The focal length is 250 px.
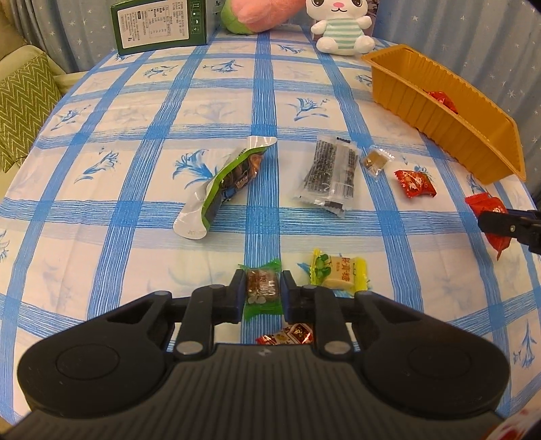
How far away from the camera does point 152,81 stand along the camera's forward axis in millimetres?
328

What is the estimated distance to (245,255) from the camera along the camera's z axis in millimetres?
188

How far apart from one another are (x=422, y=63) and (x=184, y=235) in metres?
0.492

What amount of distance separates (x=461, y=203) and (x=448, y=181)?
3.4 centimetres

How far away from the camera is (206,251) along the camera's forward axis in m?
0.188

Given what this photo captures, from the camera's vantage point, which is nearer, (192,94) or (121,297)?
(121,297)

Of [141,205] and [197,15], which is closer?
[141,205]

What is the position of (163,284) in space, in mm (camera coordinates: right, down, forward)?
(-74, 51, 171)

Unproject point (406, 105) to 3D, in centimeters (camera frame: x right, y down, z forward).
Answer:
(19.1, -14.6, 28.0)

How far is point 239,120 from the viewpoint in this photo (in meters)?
0.277

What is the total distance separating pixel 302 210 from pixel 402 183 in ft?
0.361

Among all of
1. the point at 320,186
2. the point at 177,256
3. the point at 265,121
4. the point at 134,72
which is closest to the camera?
the point at 177,256

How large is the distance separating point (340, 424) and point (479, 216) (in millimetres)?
220

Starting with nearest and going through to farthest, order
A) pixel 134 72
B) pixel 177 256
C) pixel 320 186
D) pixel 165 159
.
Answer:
pixel 177 256, pixel 320 186, pixel 165 159, pixel 134 72

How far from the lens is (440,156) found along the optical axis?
27.4cm

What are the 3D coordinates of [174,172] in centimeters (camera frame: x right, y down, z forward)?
(-8.6, -4.0, 23.0)

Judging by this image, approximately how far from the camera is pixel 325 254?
180 millimetres

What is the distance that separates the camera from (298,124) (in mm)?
280

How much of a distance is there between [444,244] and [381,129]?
0.167 meters

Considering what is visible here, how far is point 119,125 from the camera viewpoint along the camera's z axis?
10.53 inches

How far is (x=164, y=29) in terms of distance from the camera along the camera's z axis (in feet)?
1.236

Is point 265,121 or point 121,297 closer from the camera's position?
point 121,297

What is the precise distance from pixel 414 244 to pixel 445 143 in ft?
0.587
